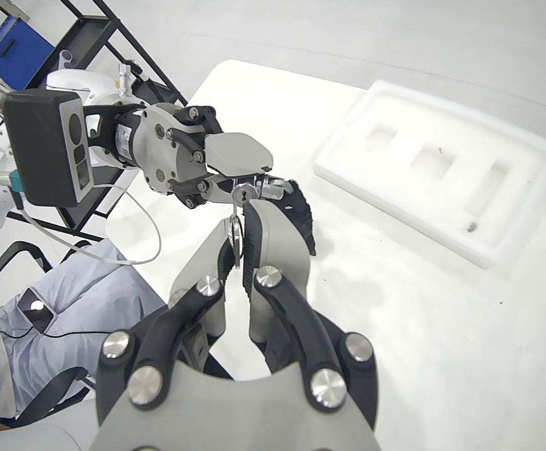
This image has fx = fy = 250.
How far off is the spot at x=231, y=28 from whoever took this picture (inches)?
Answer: 69.2
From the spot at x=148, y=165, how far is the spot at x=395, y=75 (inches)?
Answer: 55.6
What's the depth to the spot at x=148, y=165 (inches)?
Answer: 8.5
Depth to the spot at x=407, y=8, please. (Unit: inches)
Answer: 51.8
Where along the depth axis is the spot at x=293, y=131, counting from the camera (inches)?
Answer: 21.1
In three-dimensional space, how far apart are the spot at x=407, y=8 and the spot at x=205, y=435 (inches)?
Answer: 76.6
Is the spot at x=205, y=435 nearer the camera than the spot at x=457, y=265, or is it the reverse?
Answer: spot at x=205, y=435
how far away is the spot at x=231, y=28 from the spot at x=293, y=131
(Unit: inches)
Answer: 72.0
